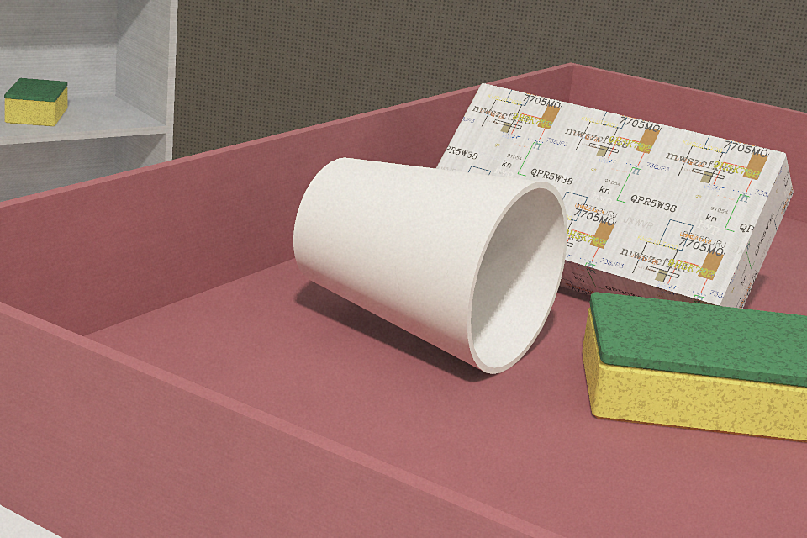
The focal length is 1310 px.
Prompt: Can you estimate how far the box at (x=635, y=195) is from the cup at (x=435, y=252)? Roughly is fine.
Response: 16 cm

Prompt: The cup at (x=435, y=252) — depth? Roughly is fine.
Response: 57 cm

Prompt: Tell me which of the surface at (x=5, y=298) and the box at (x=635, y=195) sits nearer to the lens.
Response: the surface at (x=5, y=298)

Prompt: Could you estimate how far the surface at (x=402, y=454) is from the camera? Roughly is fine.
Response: 53 cm

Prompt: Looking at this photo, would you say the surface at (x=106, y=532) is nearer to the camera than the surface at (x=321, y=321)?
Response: yep

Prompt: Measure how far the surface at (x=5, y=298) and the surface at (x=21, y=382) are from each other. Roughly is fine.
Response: 12 cm

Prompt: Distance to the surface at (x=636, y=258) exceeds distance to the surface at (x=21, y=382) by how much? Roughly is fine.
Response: 23 cm

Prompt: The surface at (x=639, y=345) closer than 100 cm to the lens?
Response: yep

